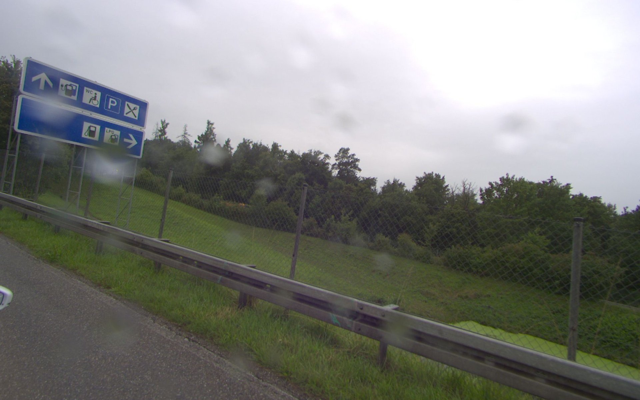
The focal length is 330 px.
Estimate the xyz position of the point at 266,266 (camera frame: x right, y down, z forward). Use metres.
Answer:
(-5.79, 5.82, 34.47)

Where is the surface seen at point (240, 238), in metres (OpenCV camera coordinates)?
(-11.25, 3.91, 45.81)

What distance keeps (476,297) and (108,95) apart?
33819 millimetres

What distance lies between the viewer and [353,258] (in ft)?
140

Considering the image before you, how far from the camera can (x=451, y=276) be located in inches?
1446

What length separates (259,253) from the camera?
39.3 metres

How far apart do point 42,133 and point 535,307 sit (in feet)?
122

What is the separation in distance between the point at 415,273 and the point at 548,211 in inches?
1006

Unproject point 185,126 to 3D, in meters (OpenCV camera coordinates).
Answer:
(-6.58, -3.84, 15.90)

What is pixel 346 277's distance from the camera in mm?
36663

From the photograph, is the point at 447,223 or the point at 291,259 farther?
the point at 447,223

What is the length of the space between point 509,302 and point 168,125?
107 feet

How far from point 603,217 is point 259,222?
59032 millimetres

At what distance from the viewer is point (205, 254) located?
36.8 m

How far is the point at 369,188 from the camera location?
7069cm

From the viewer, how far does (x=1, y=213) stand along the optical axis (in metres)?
8.98

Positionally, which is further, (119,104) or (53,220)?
(119,104)

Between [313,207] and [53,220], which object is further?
[313,207]

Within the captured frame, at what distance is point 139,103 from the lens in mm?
14874

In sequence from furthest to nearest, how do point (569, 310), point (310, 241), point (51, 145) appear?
point (310, 241) → point (569, 310) → point (51, 145)

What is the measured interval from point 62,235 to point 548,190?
2257 inches

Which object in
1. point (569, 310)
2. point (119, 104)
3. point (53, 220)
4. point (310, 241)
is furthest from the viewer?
point (310, 241)

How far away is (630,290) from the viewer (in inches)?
1751
